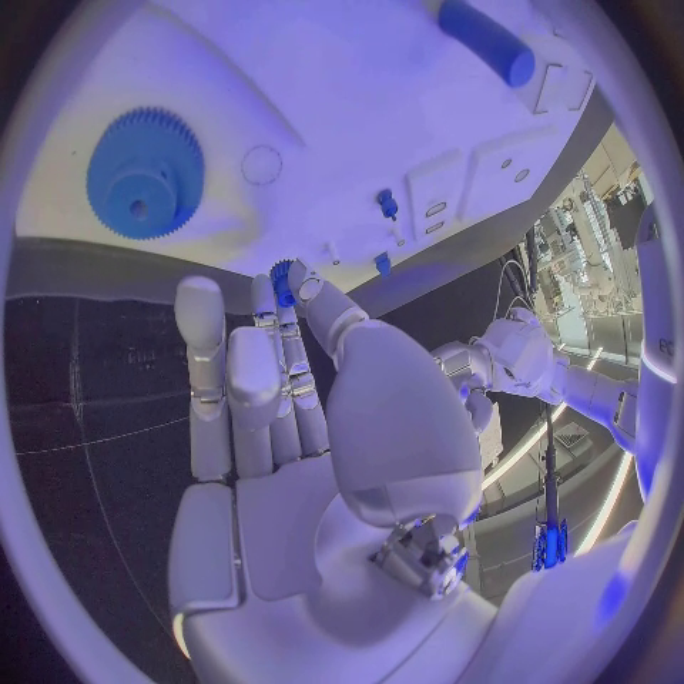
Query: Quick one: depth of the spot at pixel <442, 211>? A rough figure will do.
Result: 17 centimetres
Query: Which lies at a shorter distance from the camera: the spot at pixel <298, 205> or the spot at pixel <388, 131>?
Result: The spot at pixel <388, 131>
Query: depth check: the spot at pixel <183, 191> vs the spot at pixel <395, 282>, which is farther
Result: The spot at pixel <395, 282>
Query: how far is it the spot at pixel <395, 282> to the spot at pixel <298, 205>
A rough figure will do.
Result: 30 centimetres
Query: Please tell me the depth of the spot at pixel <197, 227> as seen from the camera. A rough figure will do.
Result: 10 centimetres
